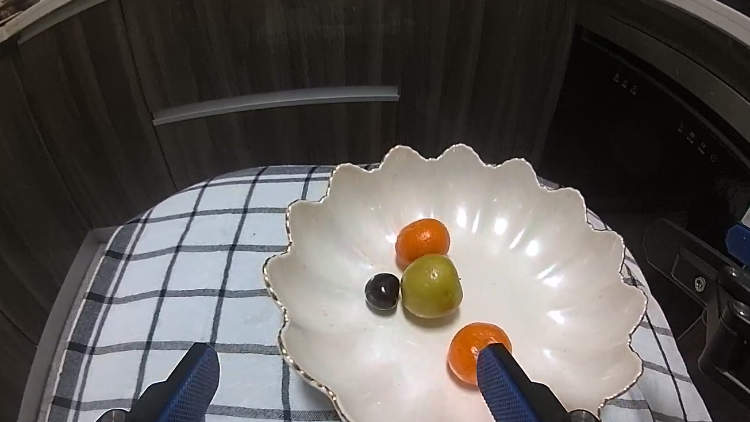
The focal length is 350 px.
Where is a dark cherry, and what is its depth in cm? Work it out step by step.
Pixel: (382, 292)
Opposite edges: (382, 273), (382, 314)
Size in the image = 314 - 273 = 41 px
Real size ~ 3.2 cm
Distance = focal length * real size / size in the image = 350 * 3.2 / 41 = 27.3 cm
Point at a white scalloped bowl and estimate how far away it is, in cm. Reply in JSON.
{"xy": [570, 319], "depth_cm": 24.7}
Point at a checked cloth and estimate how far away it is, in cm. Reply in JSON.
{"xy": [168, 273], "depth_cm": 30.9}
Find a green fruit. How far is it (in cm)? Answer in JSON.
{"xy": [431, 286], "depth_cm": 24.1}
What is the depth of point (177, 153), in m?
0.80
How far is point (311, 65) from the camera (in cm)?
68.0
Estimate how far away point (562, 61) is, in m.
0.63
